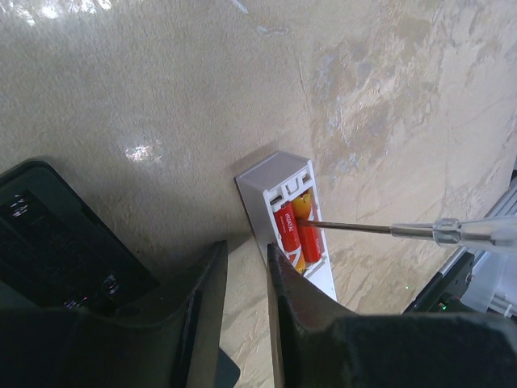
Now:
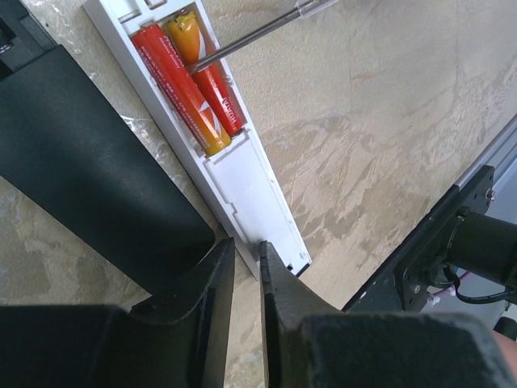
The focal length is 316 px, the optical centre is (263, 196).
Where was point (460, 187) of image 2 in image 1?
[444, 274]
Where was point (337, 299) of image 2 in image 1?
hidden
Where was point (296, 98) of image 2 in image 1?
hidden
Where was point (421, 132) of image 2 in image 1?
[412, 241]
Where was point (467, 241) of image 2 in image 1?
hidden
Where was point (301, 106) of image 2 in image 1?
hidden
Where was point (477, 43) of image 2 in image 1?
[464, 162]
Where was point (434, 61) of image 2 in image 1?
[426, 186]
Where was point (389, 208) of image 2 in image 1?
[380, 306]
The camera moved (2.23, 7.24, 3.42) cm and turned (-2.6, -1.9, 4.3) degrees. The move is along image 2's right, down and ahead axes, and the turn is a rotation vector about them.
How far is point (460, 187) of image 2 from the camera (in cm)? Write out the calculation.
Same point in image 1: (444, 274)
Lens distortion: small
Without the rotation = (444, 274) rotated by (2.6, 1.9, -4.3) degrees = (461, 246)
Parallax in y = 246 - 187 = 59 px
Pixels from centre = 246 - 196 = 50 px
Depth = (focal length · move down - pixels from centre · move ahead) / parallax = (316 · 7.24 - 50 · 3.42) / 59 = (2287.84 - 171) / 59 = 2116.84 / 59 = 35.9 cm
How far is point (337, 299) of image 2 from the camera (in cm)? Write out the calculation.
Same point in image 1: hidden, so can't triangulate
Estimated depth ≈ 25.9 cm
